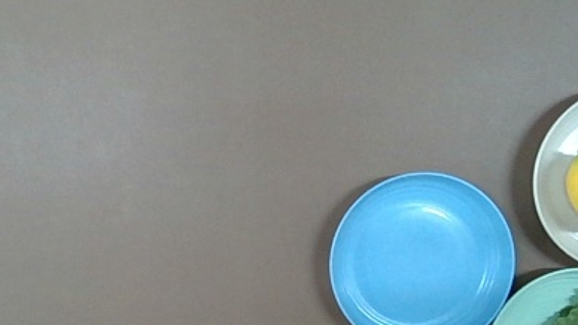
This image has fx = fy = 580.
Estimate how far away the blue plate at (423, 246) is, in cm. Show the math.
Real size: about 19.6 cm
Edge pixels: (331, 262), (514, 262)
Size in pixels = 514 - 331 = 183 px
Distance = focal length * real size / size in pixels = 580 * 19.6 / 183 = 62.1 cm
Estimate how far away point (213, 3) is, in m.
0.629
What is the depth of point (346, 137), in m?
0.636
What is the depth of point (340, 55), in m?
0.628
